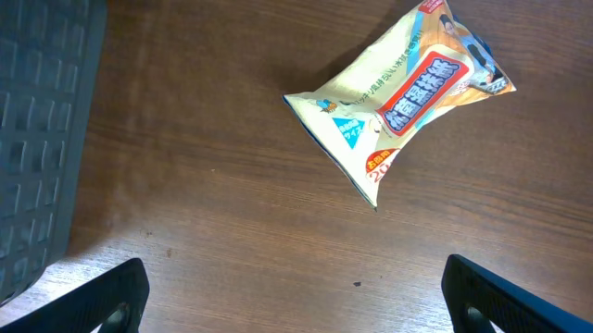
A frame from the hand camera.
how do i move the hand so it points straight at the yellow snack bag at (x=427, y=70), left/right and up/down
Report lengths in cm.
Right by 12.2 cm, up by 3.1 cm
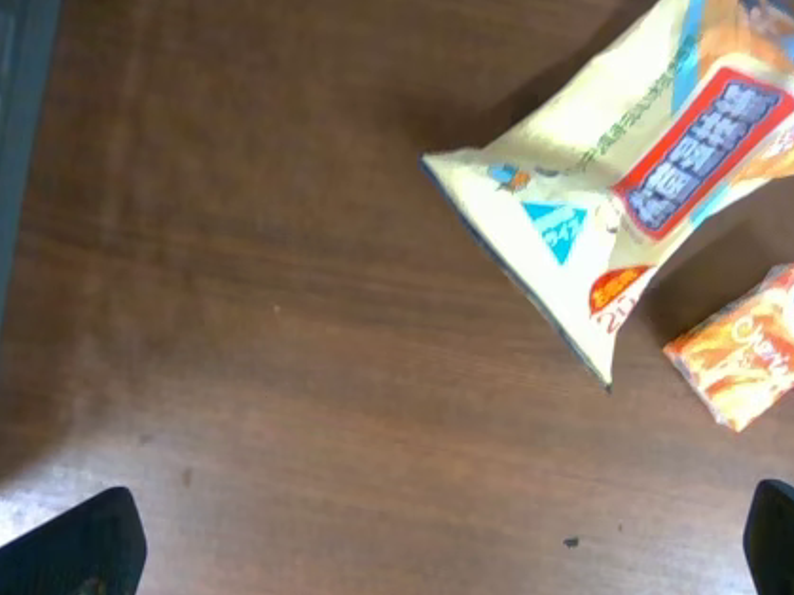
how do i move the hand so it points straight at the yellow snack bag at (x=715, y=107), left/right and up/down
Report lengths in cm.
Right by 12.2 cm, up by 2.9 cm
